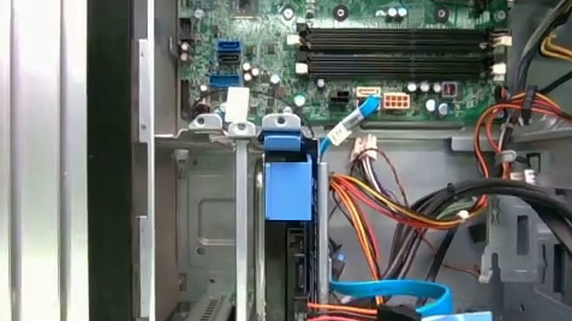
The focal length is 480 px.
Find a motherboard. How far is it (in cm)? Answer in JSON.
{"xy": [309, 6], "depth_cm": 35.5}
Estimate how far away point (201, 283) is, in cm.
37.3
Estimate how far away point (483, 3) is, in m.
0.345
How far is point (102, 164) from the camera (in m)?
0.201
